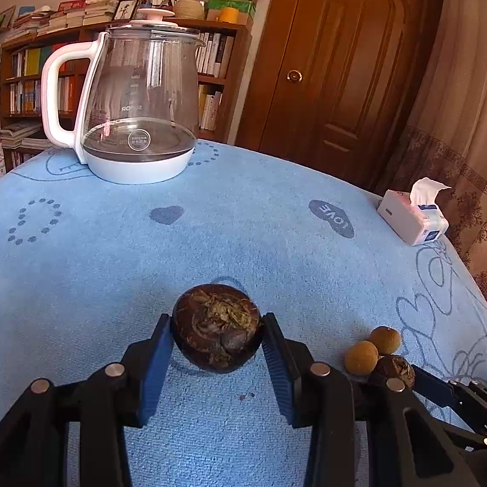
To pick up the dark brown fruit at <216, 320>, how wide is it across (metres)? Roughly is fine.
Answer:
Approximately 0.04 m.
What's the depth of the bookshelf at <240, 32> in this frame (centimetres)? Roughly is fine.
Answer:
75 cm.
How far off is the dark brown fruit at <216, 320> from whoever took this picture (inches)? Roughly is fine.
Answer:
About 4 in.
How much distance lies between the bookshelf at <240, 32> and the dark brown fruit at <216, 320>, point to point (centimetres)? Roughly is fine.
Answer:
The distance is about 112 cm.
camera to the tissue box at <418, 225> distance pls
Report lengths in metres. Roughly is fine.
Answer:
I'd estimate 0.30 m.
